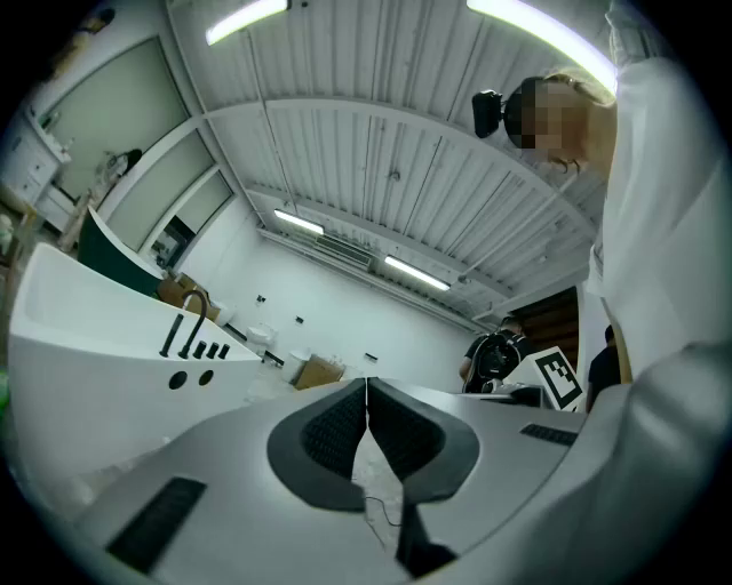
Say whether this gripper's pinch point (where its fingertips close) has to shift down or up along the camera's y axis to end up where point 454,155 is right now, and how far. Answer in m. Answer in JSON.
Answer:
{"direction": "up", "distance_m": 1.397}

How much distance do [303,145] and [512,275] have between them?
3613 mm

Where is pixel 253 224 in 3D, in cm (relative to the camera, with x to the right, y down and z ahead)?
(-294.3, -177.3, 391.2)

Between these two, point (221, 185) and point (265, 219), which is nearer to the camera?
point (221, 185)

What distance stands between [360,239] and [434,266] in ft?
4.89

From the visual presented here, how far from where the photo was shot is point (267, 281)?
13.119 ft

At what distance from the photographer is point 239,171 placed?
2.60 metres

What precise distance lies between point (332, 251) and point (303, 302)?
4.415ft

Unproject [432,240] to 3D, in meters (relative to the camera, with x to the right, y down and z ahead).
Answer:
(1.038, -0.789, 2.493)

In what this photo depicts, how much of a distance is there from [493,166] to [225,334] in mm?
2948

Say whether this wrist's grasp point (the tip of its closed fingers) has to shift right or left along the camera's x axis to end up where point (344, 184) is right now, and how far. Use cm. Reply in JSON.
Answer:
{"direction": "left", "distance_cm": 30.5}

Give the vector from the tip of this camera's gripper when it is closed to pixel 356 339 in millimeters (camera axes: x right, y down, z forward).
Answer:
(-205, 1004, 3574)

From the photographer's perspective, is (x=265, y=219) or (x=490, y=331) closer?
(x=490, y=331)

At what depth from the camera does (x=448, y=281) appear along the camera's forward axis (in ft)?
10.43

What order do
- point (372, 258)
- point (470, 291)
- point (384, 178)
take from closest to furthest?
point (384, 178) → point (470, 291) → point (372, 258)

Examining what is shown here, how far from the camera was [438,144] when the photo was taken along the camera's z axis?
130.3cm

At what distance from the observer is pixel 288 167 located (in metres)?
2.34

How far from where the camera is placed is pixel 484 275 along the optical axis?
2486 millimetres

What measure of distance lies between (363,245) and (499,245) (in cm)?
236.8

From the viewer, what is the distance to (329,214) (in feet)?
8.97

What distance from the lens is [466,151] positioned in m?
1.23

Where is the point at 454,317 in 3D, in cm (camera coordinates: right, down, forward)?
(197.4, 56.3, 354.5)

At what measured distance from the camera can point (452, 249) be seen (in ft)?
8.00

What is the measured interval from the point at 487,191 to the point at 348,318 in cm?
335.7

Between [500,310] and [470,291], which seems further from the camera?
[470,291]

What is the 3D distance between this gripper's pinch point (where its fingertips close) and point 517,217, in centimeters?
236.1

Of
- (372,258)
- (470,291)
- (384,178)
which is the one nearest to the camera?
(384,178)
